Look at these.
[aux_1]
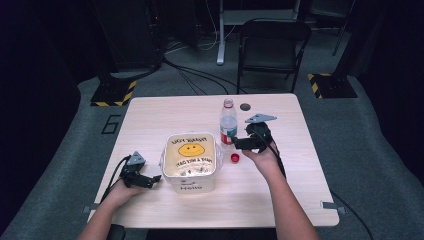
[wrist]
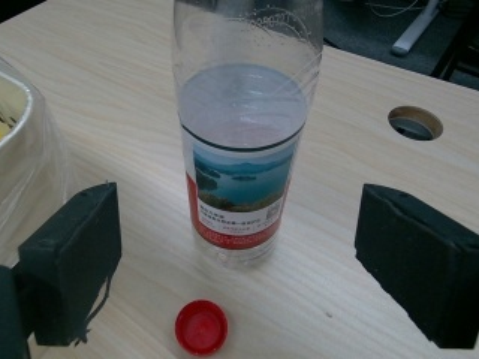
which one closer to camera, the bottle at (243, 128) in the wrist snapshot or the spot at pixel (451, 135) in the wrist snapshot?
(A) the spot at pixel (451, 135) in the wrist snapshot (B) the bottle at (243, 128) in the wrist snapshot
(B)
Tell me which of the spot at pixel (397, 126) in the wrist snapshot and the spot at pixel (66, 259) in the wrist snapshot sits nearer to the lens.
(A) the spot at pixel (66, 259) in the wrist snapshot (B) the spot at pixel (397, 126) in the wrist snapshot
(A)
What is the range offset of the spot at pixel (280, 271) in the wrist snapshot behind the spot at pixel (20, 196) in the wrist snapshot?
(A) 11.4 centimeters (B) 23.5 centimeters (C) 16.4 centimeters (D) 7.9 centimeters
(A)
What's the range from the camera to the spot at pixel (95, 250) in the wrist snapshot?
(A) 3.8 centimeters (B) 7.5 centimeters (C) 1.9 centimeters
(B)
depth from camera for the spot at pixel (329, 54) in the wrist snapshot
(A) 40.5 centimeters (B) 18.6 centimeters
(A)
